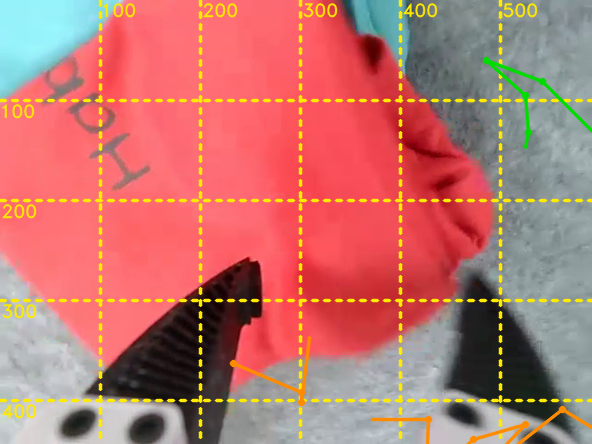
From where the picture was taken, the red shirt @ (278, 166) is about 5.5in away.
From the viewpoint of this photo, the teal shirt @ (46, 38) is 5.6in away.
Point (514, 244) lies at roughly 7.6in from the camera.
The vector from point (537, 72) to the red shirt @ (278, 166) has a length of 4.4in.
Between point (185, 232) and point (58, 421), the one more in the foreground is point (58, 421).
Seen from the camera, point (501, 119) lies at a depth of 6.8in.
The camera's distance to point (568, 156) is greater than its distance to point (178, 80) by 1.7in.
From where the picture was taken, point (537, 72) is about 6.5in away.
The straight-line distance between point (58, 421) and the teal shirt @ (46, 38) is 5.0in.
